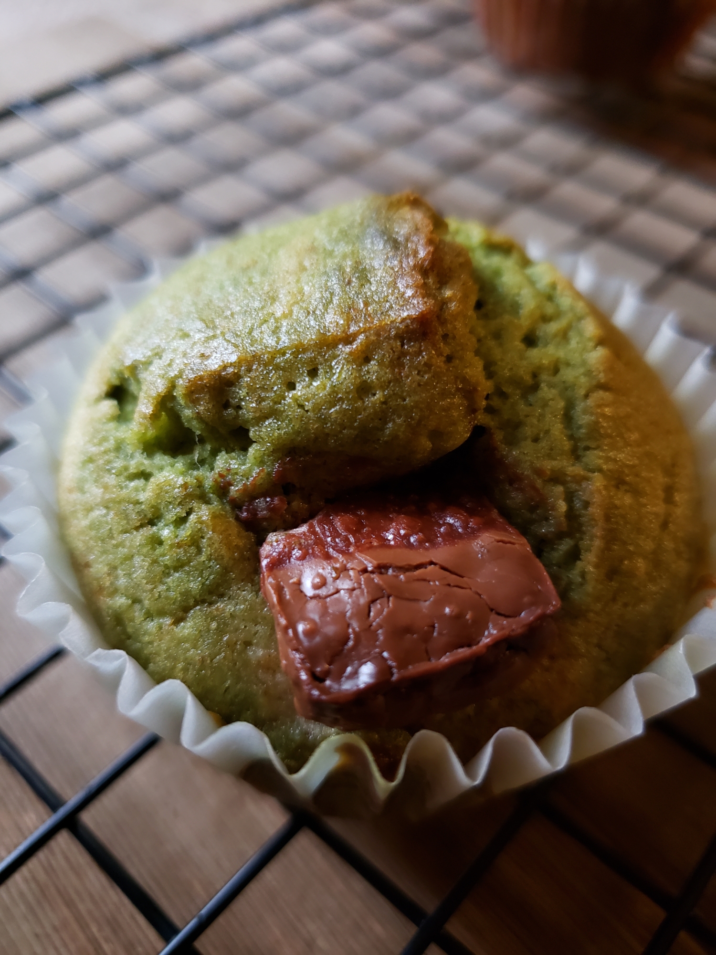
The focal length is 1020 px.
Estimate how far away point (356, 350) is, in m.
0.098
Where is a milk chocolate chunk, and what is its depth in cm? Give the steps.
Location: (404, 608)
Edge pixels: (275, 620), (555, 594)
Apparent span = sqrt((555 - 275)^2 + (620 - 594)^2) = 281 px
True span ≈ 2.4 cm
Distance from the camera = focal length * true span / apparent span = 1020 * 2.4 / 281 = 8.7 cm
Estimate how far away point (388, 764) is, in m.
0.095
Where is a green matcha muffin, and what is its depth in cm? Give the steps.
Location: (370, 409)
Edge pixels: (65, 443), (690, 462)
Apparent span = sqrt((690 - 65)^2 + (462 - 443)^2) = 625 px
True span ≈ 6.3 cm
Distance from the camera = focal length * true span / apparent span = 1020 * 6.3 / 625 = 10.3 cm
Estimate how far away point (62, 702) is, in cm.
11.4
